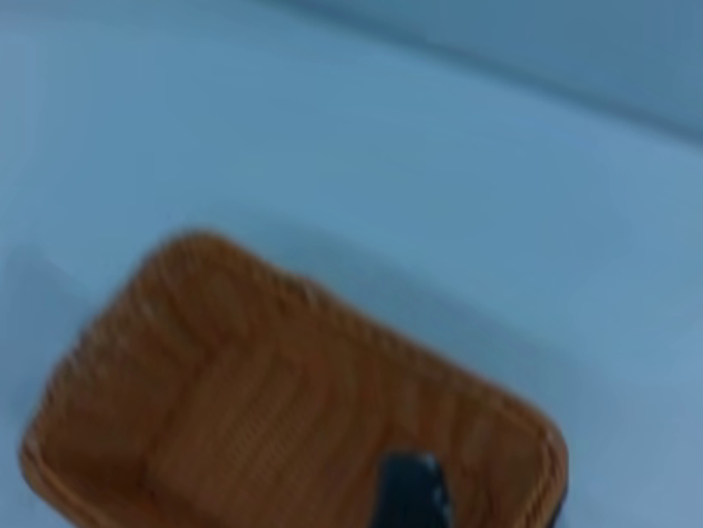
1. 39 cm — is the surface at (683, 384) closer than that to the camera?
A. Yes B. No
B
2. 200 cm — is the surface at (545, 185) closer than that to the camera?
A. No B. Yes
B
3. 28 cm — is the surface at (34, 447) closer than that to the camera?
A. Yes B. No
B
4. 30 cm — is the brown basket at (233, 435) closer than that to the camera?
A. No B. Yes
A
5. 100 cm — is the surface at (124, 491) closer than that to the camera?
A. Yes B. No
A
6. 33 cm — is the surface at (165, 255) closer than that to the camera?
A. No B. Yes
A
